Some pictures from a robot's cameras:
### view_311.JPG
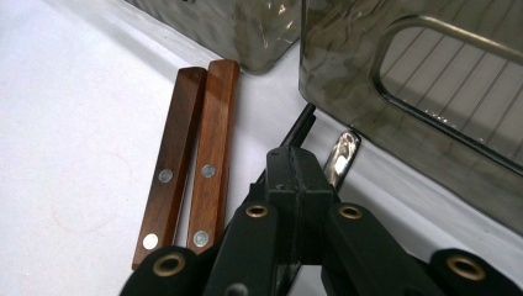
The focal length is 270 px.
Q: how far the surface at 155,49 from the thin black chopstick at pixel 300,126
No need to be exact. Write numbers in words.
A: Eleven centimetres.
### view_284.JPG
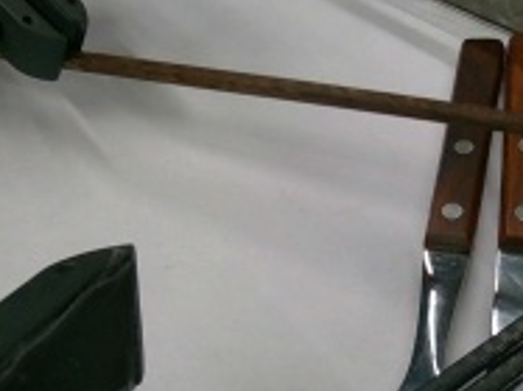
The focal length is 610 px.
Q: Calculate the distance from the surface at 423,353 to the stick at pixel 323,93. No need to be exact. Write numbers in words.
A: Eight centimetres.
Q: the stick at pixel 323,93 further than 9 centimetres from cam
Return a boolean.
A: True
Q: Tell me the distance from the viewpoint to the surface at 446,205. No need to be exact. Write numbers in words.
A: Seventeen centimetres.
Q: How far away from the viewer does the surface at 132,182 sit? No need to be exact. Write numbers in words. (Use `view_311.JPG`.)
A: Twelve centimetres.
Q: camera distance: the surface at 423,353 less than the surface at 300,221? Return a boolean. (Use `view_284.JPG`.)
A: True
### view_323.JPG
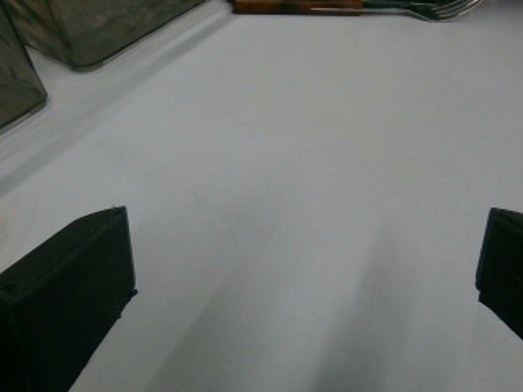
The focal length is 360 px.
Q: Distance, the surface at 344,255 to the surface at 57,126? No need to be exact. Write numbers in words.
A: Fifteen centimetres.
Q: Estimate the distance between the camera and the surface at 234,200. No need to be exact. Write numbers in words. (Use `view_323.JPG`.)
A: Sixteen centimetres.
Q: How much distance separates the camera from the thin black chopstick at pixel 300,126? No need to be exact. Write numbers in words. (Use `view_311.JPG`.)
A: Twelve centimetres.
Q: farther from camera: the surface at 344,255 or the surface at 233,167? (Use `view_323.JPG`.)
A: The surface at 233,167.
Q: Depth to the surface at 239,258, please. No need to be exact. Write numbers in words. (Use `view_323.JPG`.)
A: Fourteen centimetres.
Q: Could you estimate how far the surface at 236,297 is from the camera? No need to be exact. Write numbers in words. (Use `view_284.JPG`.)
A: Seventeen centimetres.
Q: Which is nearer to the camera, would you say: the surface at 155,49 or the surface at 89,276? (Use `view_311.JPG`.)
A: The surface at 89,276.
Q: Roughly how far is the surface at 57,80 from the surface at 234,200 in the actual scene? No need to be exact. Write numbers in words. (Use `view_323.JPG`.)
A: Thirteen centimetres.
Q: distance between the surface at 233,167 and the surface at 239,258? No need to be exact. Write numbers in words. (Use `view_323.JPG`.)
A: Five centimetres.
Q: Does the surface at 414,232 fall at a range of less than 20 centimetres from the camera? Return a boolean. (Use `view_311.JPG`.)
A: True
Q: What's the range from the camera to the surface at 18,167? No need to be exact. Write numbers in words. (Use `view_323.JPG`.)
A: Sixteen centimetres.
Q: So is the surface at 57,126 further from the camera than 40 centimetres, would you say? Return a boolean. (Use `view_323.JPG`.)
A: False
